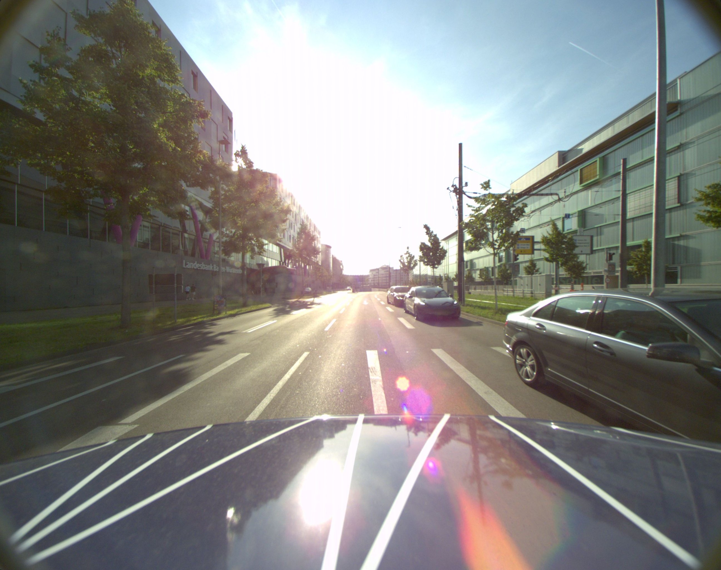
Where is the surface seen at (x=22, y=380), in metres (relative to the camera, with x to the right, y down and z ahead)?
(-6.82, 1.85, 5.09)

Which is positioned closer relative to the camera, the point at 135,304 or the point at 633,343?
the point at 633,343

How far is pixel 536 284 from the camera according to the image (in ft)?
78.8

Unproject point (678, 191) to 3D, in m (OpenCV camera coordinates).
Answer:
(38.00, -11.55, 30.44)

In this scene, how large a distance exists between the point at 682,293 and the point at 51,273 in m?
59.3

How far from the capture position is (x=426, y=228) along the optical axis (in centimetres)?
2169

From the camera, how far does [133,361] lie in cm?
617

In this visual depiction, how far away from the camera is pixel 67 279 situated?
55.7 ft

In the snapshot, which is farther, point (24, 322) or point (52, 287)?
point (52, 287)

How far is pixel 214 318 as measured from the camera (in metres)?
13.3

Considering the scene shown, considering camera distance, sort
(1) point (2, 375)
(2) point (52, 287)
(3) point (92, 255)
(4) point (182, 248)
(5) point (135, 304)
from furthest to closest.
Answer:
(4) point (182, 248) → (5) point (135, 304) → (3) point (92, 255) → (2) point (52, 287) → (1) point (2, 375)

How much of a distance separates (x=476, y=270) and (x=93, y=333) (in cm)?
7813

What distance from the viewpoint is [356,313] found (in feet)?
49.8

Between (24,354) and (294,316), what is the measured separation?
30.0 ft

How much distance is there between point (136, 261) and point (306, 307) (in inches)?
630

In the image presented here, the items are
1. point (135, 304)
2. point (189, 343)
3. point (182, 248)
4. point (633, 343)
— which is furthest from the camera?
point (182, 248)

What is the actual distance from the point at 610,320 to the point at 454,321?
6.89 meters

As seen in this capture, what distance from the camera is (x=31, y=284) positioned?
15107 mm

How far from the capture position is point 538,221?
54544 millimetres

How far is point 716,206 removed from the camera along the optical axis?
10.9m

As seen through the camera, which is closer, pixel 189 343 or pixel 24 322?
pixel 189 343

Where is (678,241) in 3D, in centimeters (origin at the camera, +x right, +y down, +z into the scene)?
(3798, -551, 3041)

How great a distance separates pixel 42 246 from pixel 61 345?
14.3m
